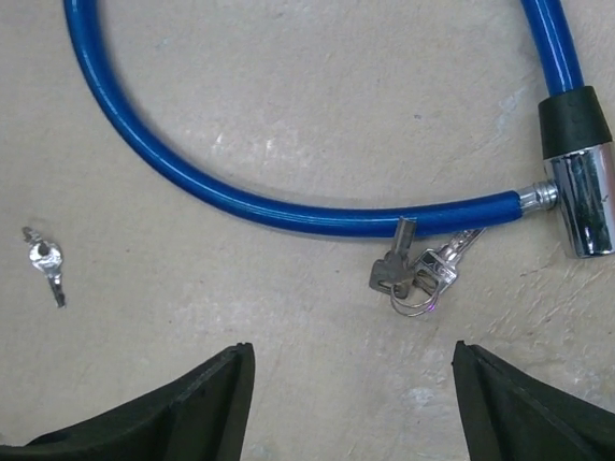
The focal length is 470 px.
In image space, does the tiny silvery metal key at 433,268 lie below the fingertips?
No

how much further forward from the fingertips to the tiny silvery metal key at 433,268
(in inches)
2.1 inches

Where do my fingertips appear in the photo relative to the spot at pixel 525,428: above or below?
Above

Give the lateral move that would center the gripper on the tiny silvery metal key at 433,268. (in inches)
Right by 1.3 inches

